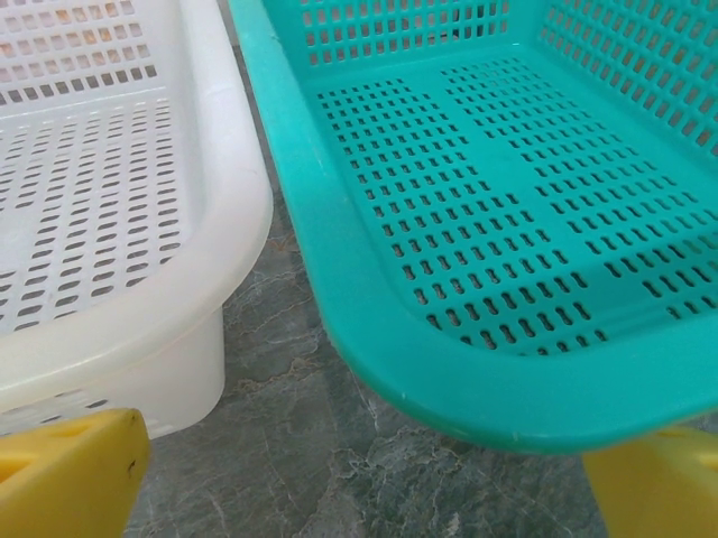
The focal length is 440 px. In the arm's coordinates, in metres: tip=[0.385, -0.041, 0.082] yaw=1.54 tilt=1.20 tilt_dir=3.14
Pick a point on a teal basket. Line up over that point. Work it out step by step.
Teal basket: at (494, 398)
Spot straight below the gripper: (365, 430)
Error right in the image: about 0.020 m
Error up in the image: about -0.010 m (measured in the arm's xy plane; from this camera angle, the point appears above the landing spot)
Image right, in the arm's axes = (cos(yaw), sin(yaw)) = (cos(1.54), sin(1.54)) = (0.031, 1.000)
Image up, in the arm's axes = (-sin(yaw), cos(yaw)) = (-1.000, 0.031)
Move = error right * image right + error up * image up = 0.020 * (0.031, 1.000) + (-0.010) * (-1.000, 0.031) = (0.011, 0.020) m
Target = tip + move = (0.385, -0.041) + (0.011, 0.020) = (0.396, -0.021) m
Distance to move = sqrt(0.011^2 + 0.020^2) = 0.023 m
Lined up before moving (within 0.02 m)? 0.023 >= 0.02, so no
